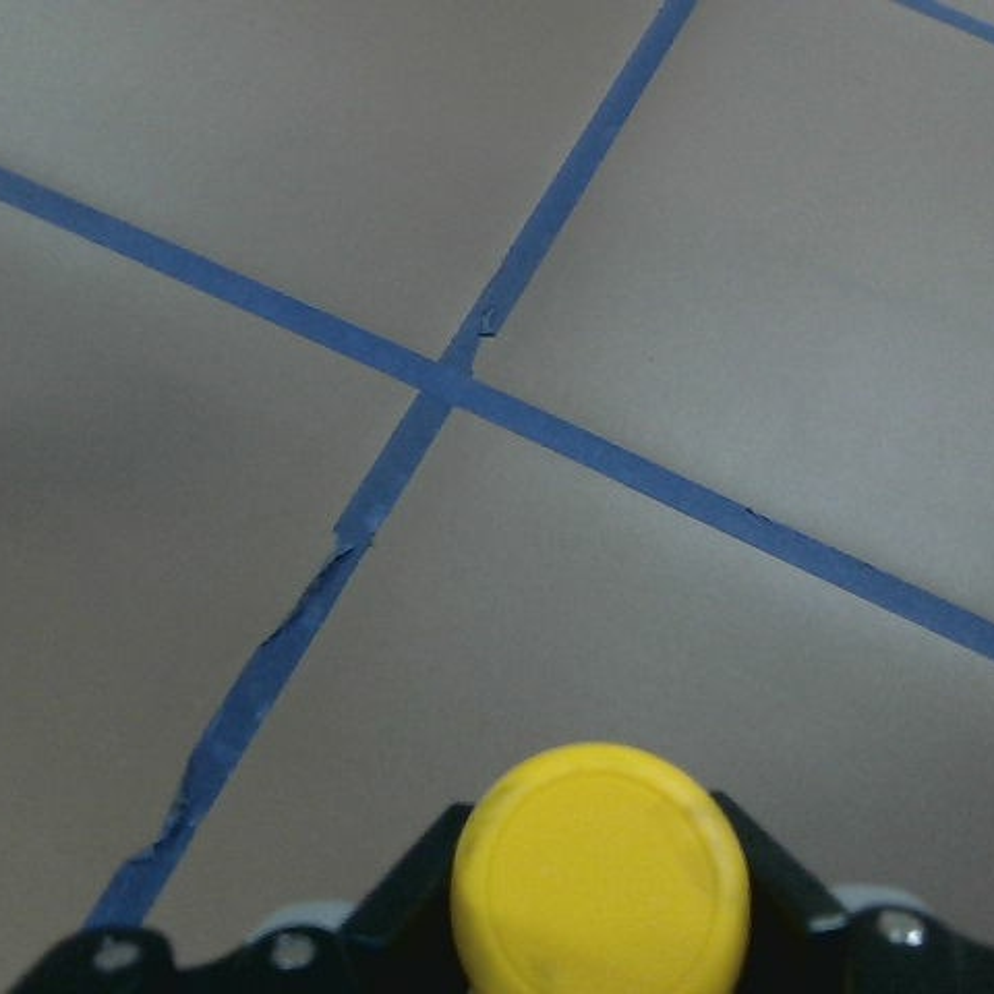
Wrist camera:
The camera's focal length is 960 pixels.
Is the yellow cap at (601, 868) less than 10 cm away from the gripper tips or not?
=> Yes.
